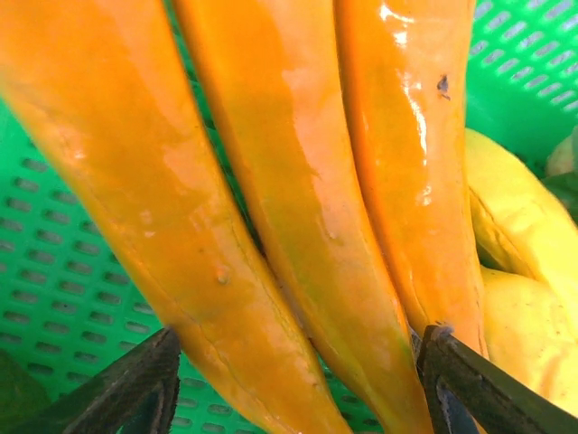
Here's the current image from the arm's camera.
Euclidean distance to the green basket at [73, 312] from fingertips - 7.3 centimeters
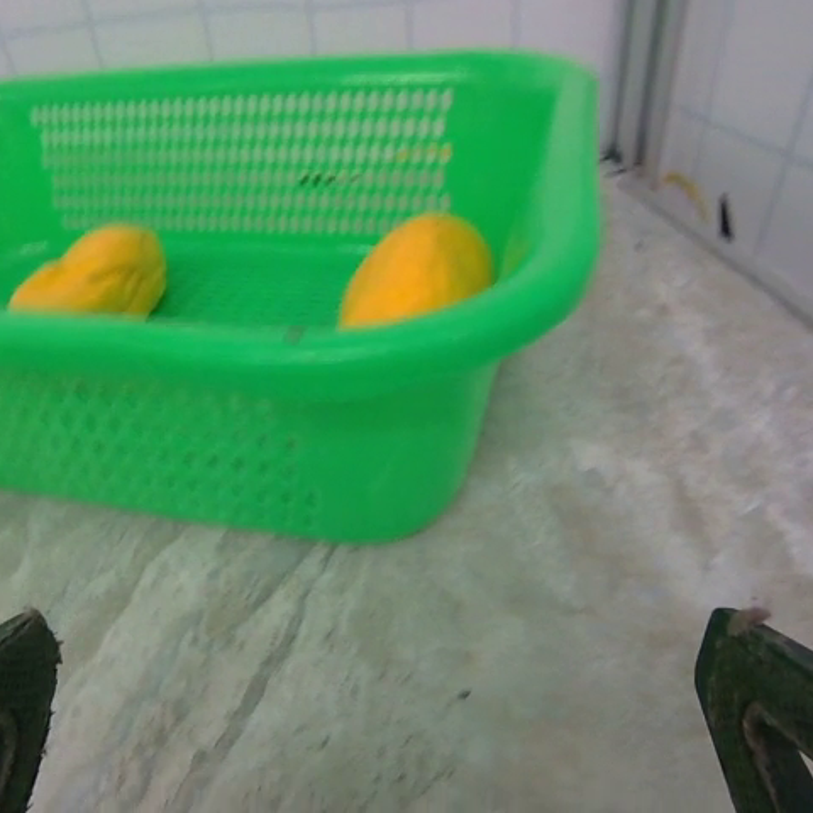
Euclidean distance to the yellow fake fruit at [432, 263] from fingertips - 17.0 centimeters
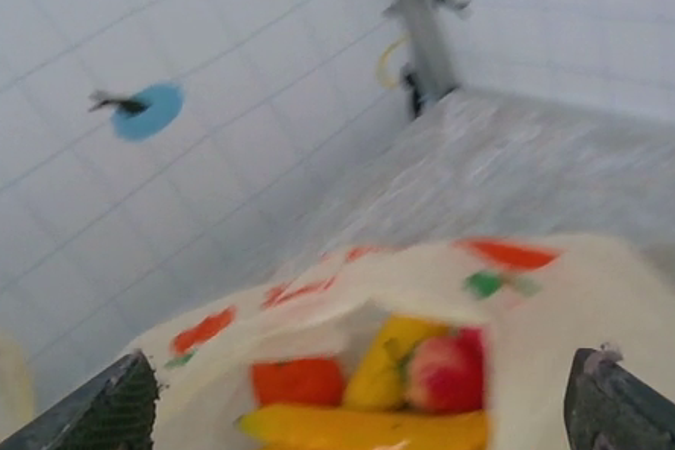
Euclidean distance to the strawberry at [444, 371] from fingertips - 32.7 centimeters
